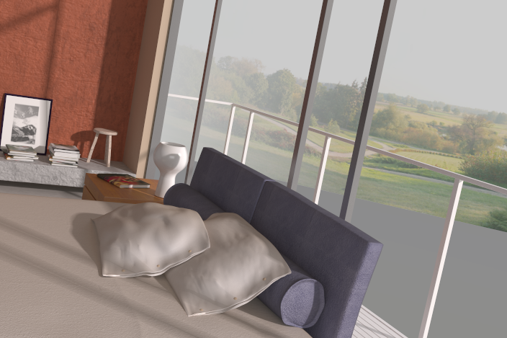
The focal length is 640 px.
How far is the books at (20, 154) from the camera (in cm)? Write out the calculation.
Edge pixels: (7, 153), (36, 155)
Real span: about 27.7 cm
Apparent span = sqrt((36 - 7)^2 + (155 - 153)^2) = 29 px
Depth = focal length * real span / apparent span = 640 * 27.7 / 29 = 611.3 cm
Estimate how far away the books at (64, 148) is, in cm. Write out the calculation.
Edge pixels: (48, 147), (79, 150)
Real span: about 29.4 cm
Apparent span = sqrt((79 - 48)^2 + (150 - 147)^2) = 31 px
Depth = focal length * real span / apparent span = 640 * 29.4 / 31 = 607.0 cm
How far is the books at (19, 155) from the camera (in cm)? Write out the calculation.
Edge pixels: (5, 155), (37, 155)
Real span: about 29.8 cm
Apparent span = 37 - 5 = 32 px
Depth = focal length * real span / apparent span = 640 * 29.8 / 32 = 596.0 cm
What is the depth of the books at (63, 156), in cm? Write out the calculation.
Edge pixels: (50, 153), (80, 157)
Real span: about 28.7 cm
Apparent span = sqrt((80 - 50)^2 + (157 - 153)^2) = 30 px
Depth = focal length * real span / apparent span = 640 * 28.7 / 30 = 612.3 cm
